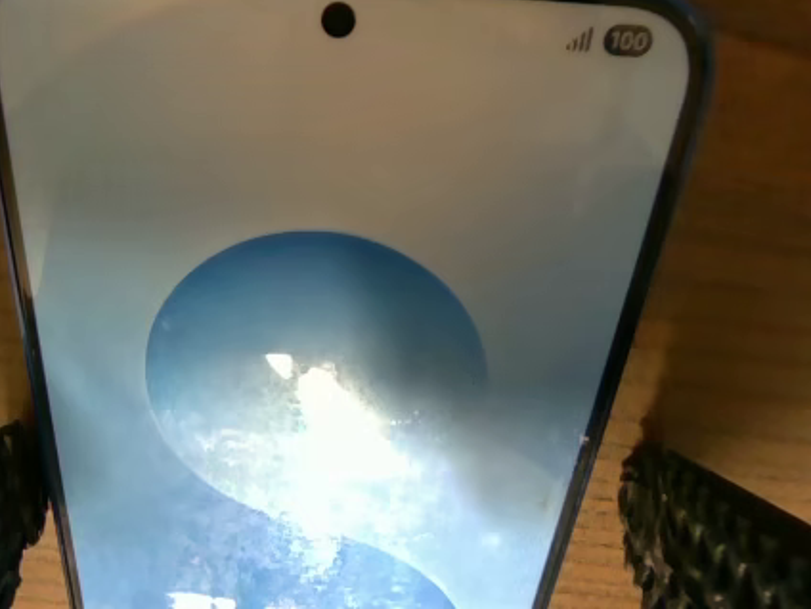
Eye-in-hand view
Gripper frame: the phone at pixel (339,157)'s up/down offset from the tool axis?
Up: 5.3cm.
